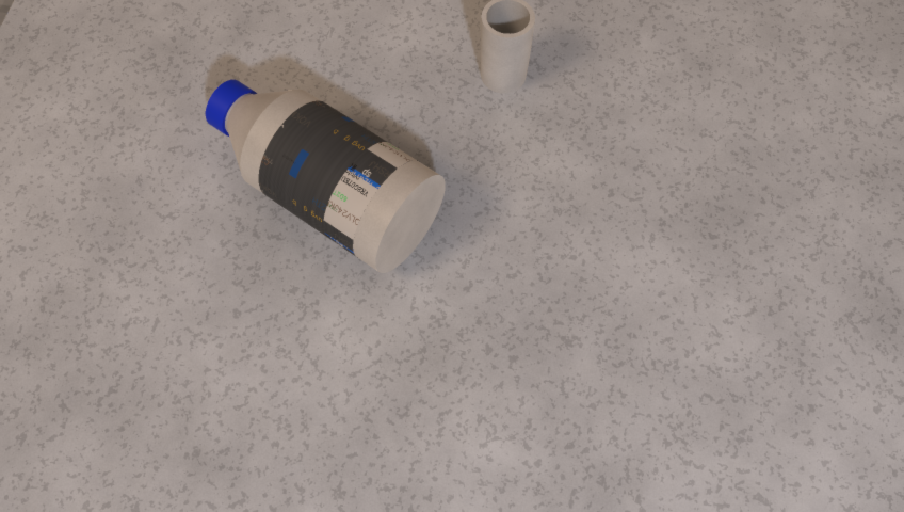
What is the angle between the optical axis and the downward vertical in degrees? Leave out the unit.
27
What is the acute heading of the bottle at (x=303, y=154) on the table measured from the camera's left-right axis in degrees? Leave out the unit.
36
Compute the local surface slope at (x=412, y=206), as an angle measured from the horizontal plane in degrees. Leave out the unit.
90
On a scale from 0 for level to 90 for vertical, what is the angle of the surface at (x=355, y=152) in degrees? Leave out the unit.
9
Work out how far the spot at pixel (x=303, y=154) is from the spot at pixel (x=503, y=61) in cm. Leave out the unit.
13.8
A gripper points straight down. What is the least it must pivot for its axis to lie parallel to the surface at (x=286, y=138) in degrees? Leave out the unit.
72
